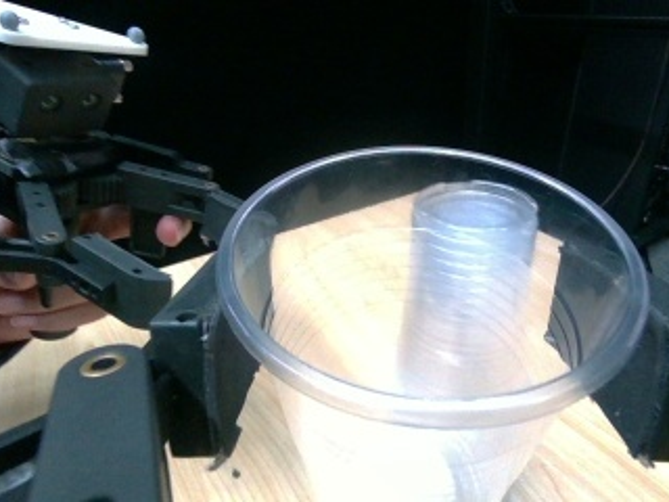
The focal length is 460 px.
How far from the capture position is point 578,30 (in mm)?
1093

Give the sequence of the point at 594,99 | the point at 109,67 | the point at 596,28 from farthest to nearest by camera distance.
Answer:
the point at 594,99 → the point at 596,28 → the point at 109,67

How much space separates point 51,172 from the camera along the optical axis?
8.00 inches

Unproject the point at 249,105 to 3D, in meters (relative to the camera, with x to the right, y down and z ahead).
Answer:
(-0.187, -0.325, 1.030)

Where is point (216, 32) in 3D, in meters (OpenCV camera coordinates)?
(-0.237, -0.442, 0.933)

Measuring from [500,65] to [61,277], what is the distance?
1.439 m

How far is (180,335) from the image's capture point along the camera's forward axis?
64 millimetres

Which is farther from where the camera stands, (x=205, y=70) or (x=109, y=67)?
(x=205, y=70)

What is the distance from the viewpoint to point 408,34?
1.198 meters

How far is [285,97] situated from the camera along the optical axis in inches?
42.13

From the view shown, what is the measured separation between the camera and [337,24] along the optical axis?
1.075 metres

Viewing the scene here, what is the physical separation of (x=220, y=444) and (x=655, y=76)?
54.27 inches

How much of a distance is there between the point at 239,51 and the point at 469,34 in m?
0.726

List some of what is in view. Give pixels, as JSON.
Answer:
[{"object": "single clear cup", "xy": [427, 314]}]

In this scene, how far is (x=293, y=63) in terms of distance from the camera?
3.445 ft

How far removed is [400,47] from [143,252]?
1123mm

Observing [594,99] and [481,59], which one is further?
[481,59]

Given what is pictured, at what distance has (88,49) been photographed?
19.5 cm
